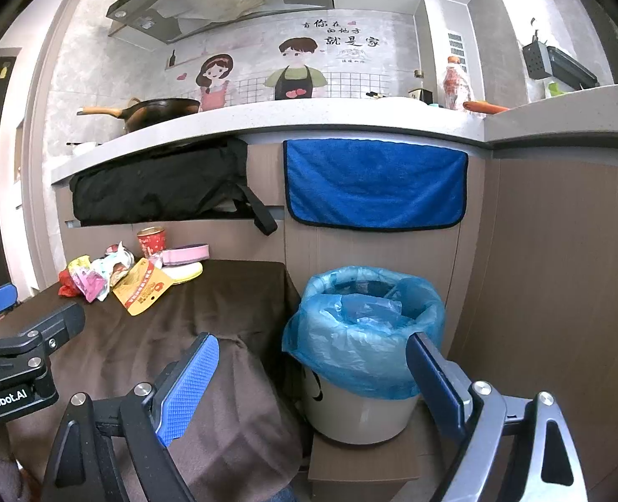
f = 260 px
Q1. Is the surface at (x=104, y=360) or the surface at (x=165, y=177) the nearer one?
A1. When the surface at (x=104, y=360) and the surface at (x=165, y=177) are compared by distance to the camera, the closer is the surface at (x=104, y=360).

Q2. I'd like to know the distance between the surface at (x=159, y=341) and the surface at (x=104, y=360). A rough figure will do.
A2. A string stretched from the surface at (x=159, y=341) to the surface at (x=104, y=360) would measure 0.08 m.

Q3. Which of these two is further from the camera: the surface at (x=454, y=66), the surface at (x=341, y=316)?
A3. Between the surface at (x=454, y=66) and the surface at (x=341, y=316), the greater distance from the camera belongs to the surface at (x=454, y=66).

